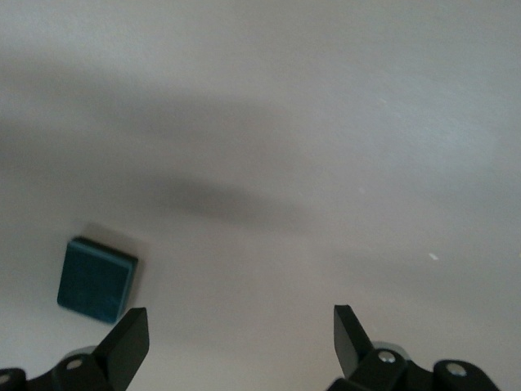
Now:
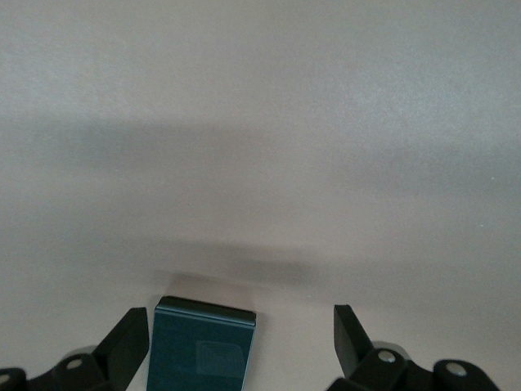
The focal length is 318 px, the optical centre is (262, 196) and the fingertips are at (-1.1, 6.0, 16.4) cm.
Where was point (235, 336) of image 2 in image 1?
[117, 271]
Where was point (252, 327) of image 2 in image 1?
[129, 268]
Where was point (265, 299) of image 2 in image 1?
[145, 251]
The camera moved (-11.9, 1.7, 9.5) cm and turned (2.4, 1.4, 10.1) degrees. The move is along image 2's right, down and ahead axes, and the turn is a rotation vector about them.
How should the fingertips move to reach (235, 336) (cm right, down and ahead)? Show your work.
In image 1: (117, 271)
Lens distortion: small
Without the rotation = (117, 271) rotated by (-2.4, -1.4, -10.1) degrees = (123, 312)
Disparity in x = 123 - 235 = -112 px
Pixels from centre = 123 - 262 = -139 px
Depth = (focal length * move right - pixels from centre * move ahead) / disparity = (318 * (-11.9) - (-139) * 9.5) / (-112) = (-3784.2 - (-1320.5)) / (-112) = -2463.7 / (-112) = 22.0 cm
Right of the camera = (x - centre x) * depth / focal length = (235 - 262) * 22.0 / 318 = -1.9 cm
Down from the camera = (y - centre y) * depth / focal length = (336 - 196) * 22.0 / 318 = 9.7 cm
Offset = (right, down, depth) - fingertips = (-1.9, 9.7, 22.0) - (-1.1, 6.0, 16.4) = (-0.8, 3.7, 5.6) cm
Would the fingertips close on that exact spot? no
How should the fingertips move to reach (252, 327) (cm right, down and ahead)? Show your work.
In image 1: (129, 268)
Lens distortion: small
Without the rotation = (129, 268) rotated by (-2.4, -1.4, -10.1) degrees = (134, 306)
Disparity in x = 134 - 252 = -118 px
Pixels from centre = 134 - 262 = -128 px
Depth = (focal length * move right - pixels from centre * move ahead) / disparity = (318 * (-11.9) - (-128) * 9.5) / (-118) = (-3784.2 - (-1216)) / (-118) = -2568.2 / (-118) = 21.8 cm
Right of the camera = (x - centre x) * depth / focal length = (252 - 262) * 21.8 / 318 = -0.7 cm
Down from the camera = (y - centre y) * depth / focal length = (327 - 196) * 21.8 / 318 = 9.0 cm
Offset = (right, down, depth) - fingertips = (-0.7, 9.0, 21.8) - (-1.1, 6.0, 16.4) = (0.4, 3.0, 5.4) cm
Would the fingertips close on that exact spot? no
